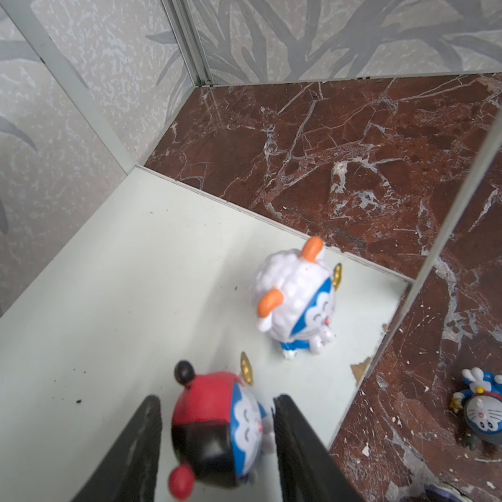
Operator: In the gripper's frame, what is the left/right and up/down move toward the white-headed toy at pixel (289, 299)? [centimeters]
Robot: Shift 2.3 centimeters right and 3.5 centimeters up.
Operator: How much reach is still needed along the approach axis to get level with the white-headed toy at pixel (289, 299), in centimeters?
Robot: Still 1.1 centimeters.
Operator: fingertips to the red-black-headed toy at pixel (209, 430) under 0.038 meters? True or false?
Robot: true
